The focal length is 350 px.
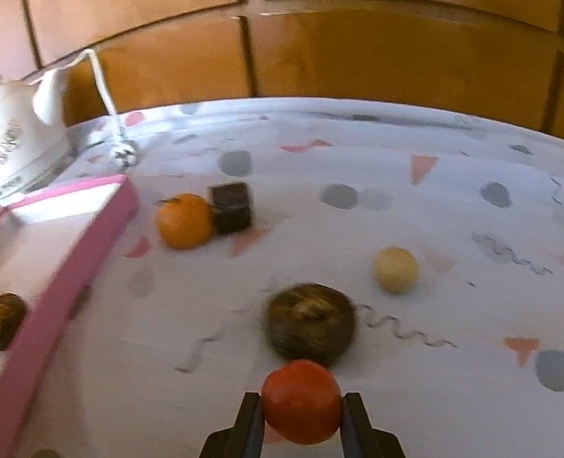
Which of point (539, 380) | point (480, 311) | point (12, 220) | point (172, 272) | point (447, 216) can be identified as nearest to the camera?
point (539, 380)

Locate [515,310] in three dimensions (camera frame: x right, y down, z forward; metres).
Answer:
(0.143, 0.042, 0.175)

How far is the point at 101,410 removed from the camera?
0.143 meters

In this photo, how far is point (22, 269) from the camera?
0.814 ft

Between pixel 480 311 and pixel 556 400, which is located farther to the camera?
pixel 480 311

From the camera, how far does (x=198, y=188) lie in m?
0.300

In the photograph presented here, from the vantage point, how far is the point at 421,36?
349mm

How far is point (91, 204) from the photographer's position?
0.978 ft

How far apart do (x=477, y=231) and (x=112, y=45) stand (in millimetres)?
525

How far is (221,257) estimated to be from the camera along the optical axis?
231 millimetres

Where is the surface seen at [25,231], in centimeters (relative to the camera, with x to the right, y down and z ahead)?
(-27.4, -1.5, 30.4)

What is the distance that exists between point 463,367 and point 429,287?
58 millimetres

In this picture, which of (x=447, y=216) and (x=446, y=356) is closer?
(x=446, y=356)

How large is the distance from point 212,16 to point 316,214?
12.76 inches

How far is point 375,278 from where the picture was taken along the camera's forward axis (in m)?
0.205

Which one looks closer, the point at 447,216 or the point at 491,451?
the point at 491,451

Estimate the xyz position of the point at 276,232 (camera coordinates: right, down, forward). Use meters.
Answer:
(-0.004, 0.002, 0.248)

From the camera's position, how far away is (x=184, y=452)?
0.126m

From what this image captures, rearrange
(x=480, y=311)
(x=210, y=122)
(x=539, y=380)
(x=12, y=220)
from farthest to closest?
(x=210, y=122) > (x=12, y=220) > (x=480, y=311) > (x=539, y=380)

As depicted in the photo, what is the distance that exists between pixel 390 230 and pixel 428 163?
83 mm

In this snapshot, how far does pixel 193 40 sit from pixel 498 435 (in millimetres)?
508

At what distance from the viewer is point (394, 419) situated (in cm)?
13.2

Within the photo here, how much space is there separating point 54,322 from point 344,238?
0.199 metres
